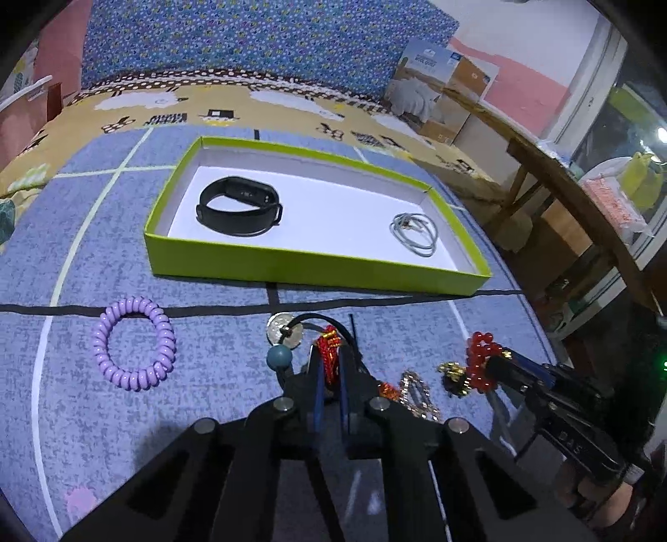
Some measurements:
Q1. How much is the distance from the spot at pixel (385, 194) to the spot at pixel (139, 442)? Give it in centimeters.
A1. 32.4

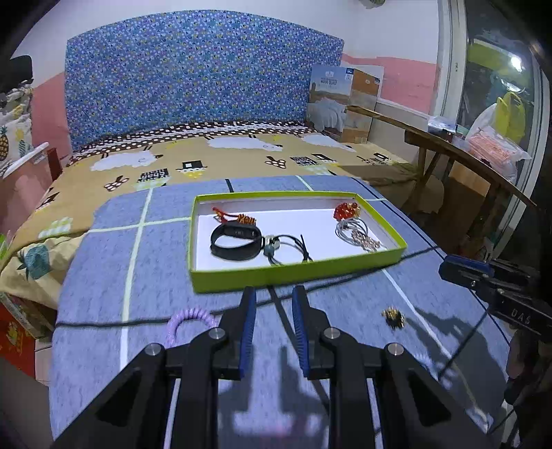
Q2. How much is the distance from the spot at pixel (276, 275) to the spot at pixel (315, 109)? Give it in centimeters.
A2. 145.2

